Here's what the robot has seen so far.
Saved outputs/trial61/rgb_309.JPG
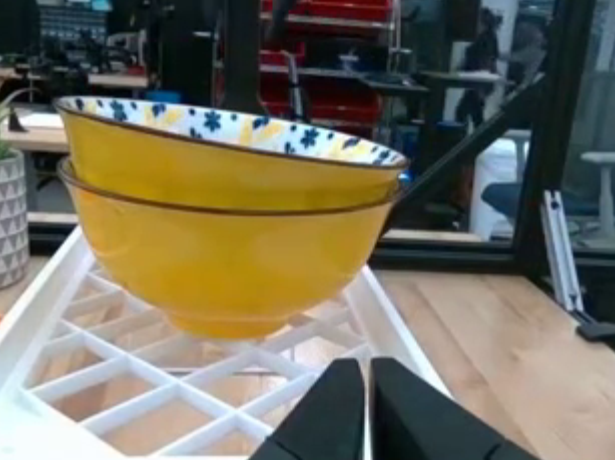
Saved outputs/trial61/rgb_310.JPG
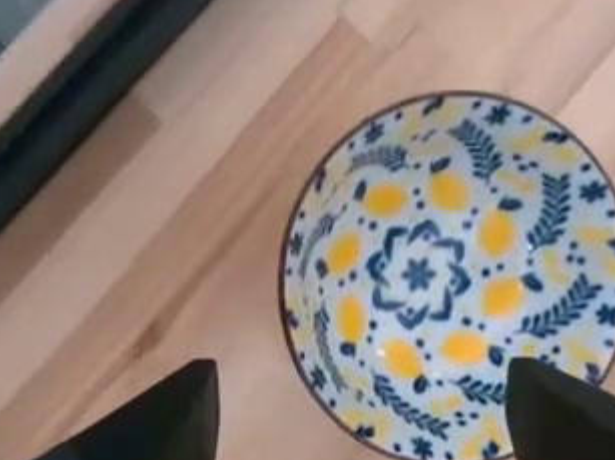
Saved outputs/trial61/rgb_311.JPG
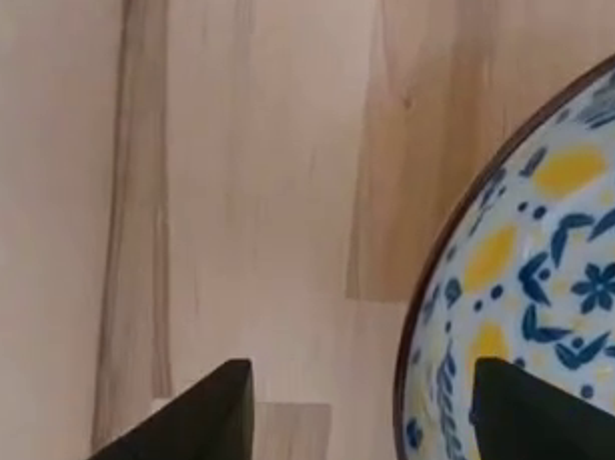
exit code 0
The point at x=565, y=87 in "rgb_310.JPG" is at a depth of 27.2cm.
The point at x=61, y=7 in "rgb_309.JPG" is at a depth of 487.2cm.
